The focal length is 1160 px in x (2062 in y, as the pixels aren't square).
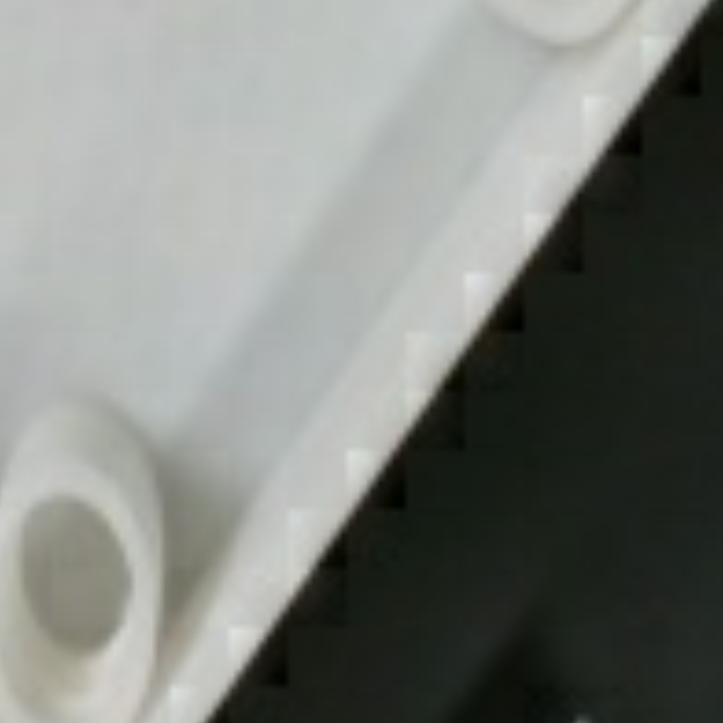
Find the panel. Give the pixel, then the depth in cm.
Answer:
(165,84), 22.0 cm

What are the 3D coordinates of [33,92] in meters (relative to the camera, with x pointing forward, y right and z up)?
(0.217, -0.062, 0.029)

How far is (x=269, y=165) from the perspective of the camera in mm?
224

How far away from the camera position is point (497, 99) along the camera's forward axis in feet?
0.746

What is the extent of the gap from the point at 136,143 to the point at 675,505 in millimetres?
118

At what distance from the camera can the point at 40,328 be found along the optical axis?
223 millimetres

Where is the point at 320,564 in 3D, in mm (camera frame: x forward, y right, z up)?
(237, -8, -23)

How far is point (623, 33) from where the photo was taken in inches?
8.03

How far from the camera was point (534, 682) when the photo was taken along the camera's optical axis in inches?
9.71

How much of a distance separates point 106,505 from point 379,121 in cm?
6.7

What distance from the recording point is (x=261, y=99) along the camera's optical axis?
22.3 cm

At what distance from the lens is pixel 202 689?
0.685 feet

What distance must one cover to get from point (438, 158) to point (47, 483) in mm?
82

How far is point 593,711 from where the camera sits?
24.9 cm

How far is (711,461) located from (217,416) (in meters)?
0.102
